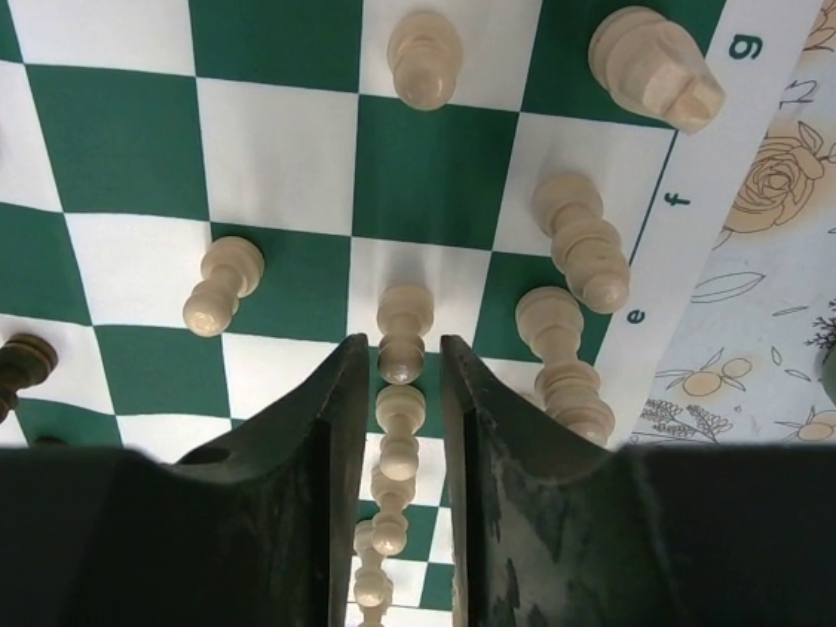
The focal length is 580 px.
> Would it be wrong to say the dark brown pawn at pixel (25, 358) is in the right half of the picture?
yes
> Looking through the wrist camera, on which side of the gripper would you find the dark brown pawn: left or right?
left
